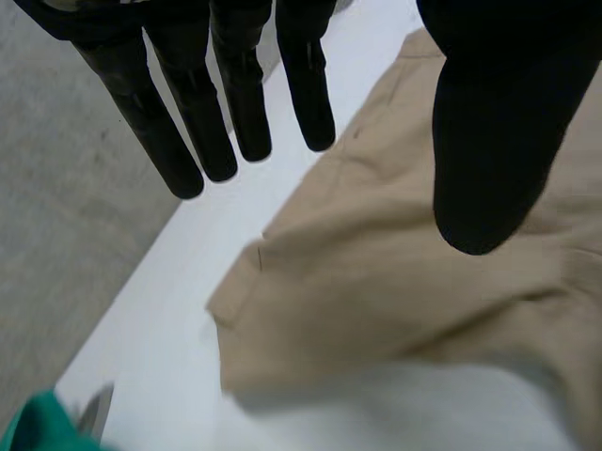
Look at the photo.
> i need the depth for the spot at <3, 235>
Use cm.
49.8 cm.
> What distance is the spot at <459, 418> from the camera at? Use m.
0.178 m.
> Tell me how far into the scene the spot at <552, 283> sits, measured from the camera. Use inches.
7.4 in.
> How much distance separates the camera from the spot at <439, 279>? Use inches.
8.9 in.
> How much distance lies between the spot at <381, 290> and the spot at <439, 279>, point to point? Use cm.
3.9 cm.
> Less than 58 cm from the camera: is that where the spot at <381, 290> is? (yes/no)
Yes.
